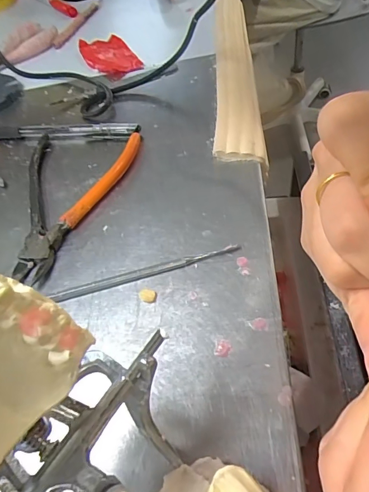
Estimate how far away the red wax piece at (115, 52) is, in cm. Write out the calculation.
Opposite edges: (78, 41), (144, 66)
True size ≈ 7.8 cm
Size in pixels = √((144 − 78)² + (66 − 41)²) = 71 px
Focal length ≈ 400 px
Depth = focal length × true size ÷ size in pixels = 400 × 7.8 ÷ 71 = 43.9 cm
